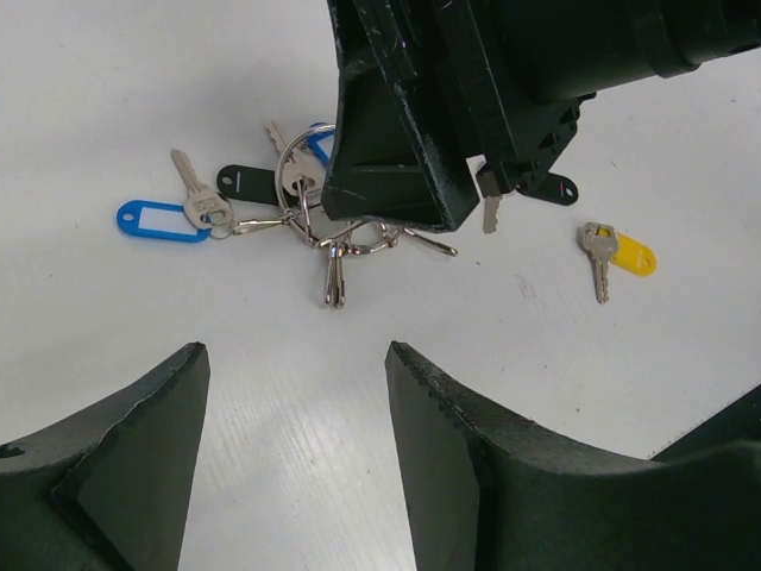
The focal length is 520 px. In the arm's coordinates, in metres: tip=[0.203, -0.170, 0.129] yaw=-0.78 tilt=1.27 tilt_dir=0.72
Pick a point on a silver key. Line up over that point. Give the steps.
Silver key: pixel (598, 240)
Going straight down, the gripper lands at: (254, 413)
Error right in the image ~ 0.213 m
Error up in the image ~ 0.114 m
Image right, in the arm's axes = (cos(yaw), sin(yaw)) = (cos(-0.78), sin(-0.78)) = (0.711, -0.703)
Image up, in the arm's axes = (-sin(yaw), cos(yaw)) = (0.703, 0.711)
Move = error right * image right + error up * image up = 0.213 * (0.711, -0.703) + 0.114 * (0.703, 0.711) = (0.232, -0.069) m
New position = tip + move = (0.203, -0.170) + (0.232, -0.069) = (0.435, -0.239) m
Distance to move = sqrt(0.232**2 + (-0.069)**2) = 0.242 m
Lined up before the move (within 0.02 m)? 0.242 >= 0.02, so no
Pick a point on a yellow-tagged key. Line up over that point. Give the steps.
Yellow-tagged key: pixel (634, 258)
Going straight down, the gripper lands at: (254, 413)
Error right in the image ~ 0.240 m
Error up in the image ~ 0.105 m
Image right, in the arm's axes = (cos(yaw), sin(yaw)) = (cos(-0.78), sin(-0.78)) = (0.711, -0.703)
Image up, in the arm's axes = (-sin(yaw), cos(yaw)) = (0.703, 0.711)
Move = error right * image right + error up * image up = 0.240 * (0.711, -0.703) + 0.105 * (0.703, 0.711) = (0.244, -0.094) m
New position = tip + move = (0.203, -0.170) + (0.244, -0.094) = (0.447, -0.264) m
Distance to move = sqrt(0.244**2 + (-0.094)**2) = 0.261 m
Lined up before the move (within 0.02 m)? 0.261 >= 0.02, so no
